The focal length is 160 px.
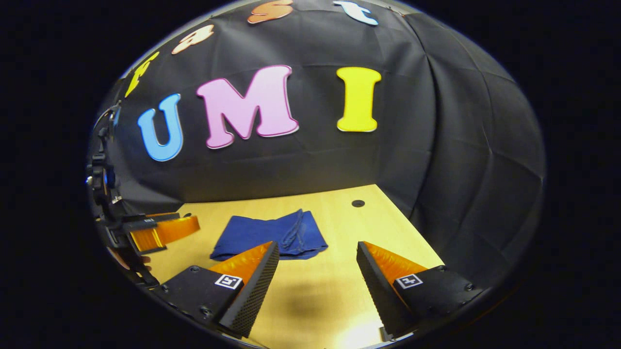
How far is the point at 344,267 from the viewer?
337 millimetres

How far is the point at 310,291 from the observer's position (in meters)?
0.27

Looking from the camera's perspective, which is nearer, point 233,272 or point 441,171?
point 233,272

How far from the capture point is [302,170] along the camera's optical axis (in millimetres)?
649

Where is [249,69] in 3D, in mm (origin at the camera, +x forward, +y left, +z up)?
(395, 227, 451)

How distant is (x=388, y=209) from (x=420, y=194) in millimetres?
302

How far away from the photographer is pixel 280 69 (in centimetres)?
41.8

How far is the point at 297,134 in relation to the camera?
557 mm

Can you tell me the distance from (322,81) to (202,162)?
2.029ft

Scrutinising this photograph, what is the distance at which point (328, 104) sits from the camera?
50.9 cm

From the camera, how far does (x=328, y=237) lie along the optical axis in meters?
0.46

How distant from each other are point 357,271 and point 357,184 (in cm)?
48.0

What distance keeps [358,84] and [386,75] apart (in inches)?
6.18

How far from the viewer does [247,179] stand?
2.127 ft

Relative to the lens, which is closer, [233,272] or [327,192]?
[233,272]

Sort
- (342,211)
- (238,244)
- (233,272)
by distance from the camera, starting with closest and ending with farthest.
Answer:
(233,272), (238,244), (342,211)

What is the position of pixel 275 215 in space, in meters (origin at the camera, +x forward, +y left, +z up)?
(0.594, 0.143, -0.170)

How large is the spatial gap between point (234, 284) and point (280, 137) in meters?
0.56

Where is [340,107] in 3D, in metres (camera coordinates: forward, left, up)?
(0.518, -0.107, 0.301)

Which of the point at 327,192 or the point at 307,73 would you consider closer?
the point at 307,73

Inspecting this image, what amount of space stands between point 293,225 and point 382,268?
0.43 metres

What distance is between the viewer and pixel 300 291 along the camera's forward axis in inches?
10.80

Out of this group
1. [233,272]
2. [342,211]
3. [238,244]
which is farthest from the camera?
[342,211]
